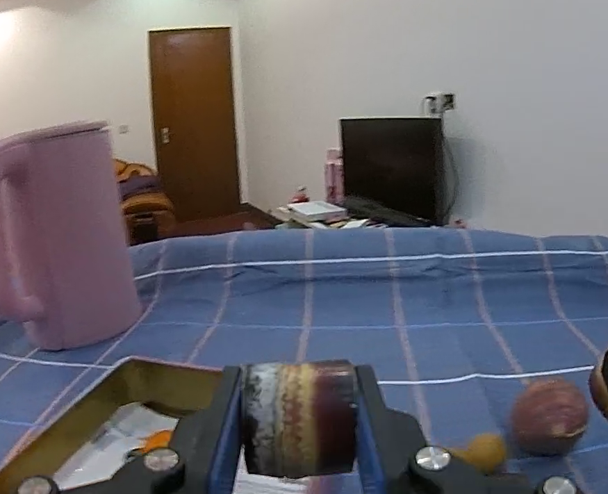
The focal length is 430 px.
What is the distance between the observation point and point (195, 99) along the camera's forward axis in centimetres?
414.5

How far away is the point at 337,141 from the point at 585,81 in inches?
68.11

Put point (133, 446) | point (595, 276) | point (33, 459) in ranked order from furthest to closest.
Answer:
point (595, 276) > point (133, 446) > point (33, 459)

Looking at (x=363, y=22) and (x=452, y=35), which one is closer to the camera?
(x=452, y=35)

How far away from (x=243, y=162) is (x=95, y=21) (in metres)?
2.25

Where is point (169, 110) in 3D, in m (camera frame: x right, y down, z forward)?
(-1.370, -1.416, 4.049)

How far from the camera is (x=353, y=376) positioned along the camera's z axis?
0.11 meters

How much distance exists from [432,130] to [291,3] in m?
2.00

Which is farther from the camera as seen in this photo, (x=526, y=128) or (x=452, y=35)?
(x=452, y=35)

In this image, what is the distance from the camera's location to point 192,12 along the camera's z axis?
12.817ft

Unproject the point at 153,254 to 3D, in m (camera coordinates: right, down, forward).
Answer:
(-0.185, 0.008, 0.501)

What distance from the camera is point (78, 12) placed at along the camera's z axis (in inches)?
133.43

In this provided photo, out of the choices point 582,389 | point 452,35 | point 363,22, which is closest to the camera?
point 582,389

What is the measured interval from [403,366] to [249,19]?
4204 millimetres

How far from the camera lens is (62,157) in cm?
33.4

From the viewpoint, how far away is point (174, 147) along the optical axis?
13.638 ft

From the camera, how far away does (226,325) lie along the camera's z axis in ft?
1.32

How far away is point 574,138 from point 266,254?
1.19 metres

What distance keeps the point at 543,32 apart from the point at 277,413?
1.54 meters

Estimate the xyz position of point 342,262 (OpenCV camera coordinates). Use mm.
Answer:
(41, 17, 453)

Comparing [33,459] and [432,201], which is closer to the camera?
[33,459]

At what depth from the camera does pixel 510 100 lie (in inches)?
53.78

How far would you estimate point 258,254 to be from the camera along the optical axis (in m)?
0.47
